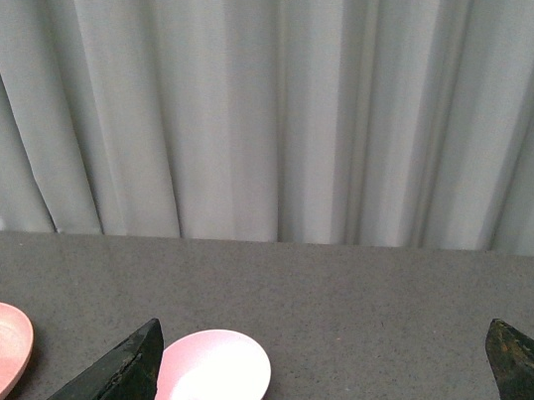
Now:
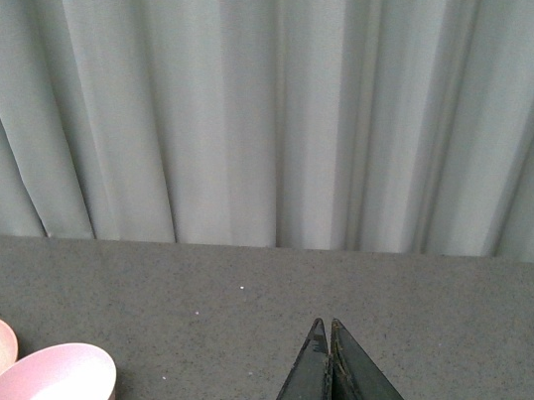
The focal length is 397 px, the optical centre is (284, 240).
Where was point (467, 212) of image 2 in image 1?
[463, 207]
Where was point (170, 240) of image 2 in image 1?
[175, 235]
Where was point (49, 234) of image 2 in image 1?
[58, 230]
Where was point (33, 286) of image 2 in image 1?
[44, 278]
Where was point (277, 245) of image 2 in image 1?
[278, 240]
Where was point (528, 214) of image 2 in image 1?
[521, 209]
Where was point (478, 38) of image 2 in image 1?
[471, 39]
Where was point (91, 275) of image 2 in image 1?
[100, 268]
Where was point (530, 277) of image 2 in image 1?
[523, 269]
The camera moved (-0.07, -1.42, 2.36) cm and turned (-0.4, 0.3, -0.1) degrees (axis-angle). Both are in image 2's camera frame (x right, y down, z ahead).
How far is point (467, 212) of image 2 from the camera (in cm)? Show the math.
Match in image 1: (463, 207)
Lens distortion: small
Without the rotation = (463, 207) rotated by (0.4, -0.3, 0.1) degrees = (461, 205)
Disparity in y = 205 - 212 = -7 px, too small to triangulate
Estimated depth: about 64.4 cm
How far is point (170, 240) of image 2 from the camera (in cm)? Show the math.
Match in image 1: (175, 235)
Lens distortion: small
Without the rotation = (175, 235) rotated by (0.4, -0.3, 0.1) degrees = (173, 232)
Disparity in y = 232 - 240 = -8 px, too small to triangulate
Estimated depth: about 67.8 cm
